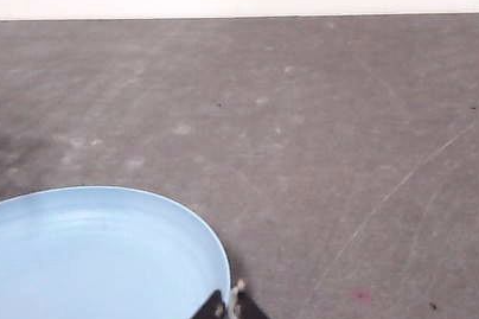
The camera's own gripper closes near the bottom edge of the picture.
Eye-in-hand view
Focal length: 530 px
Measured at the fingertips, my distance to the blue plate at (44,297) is 21 centimeters.
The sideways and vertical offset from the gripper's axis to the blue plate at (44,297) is 11 centimeters left and 9 centimeters down.
